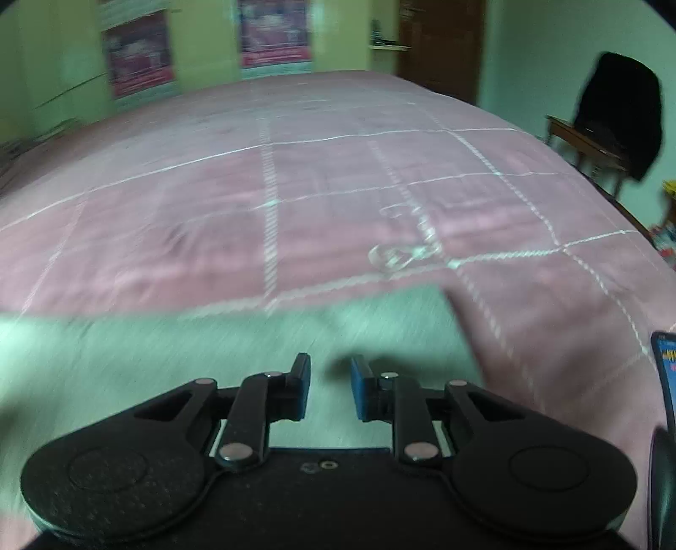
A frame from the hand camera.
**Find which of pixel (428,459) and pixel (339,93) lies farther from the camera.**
Pixel (339,93)

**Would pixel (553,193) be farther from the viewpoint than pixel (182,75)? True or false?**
False

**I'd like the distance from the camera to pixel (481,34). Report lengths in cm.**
170.9 centimetres

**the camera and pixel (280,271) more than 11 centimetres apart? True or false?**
True

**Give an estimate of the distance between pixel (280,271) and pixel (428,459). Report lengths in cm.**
21.1 centimetres

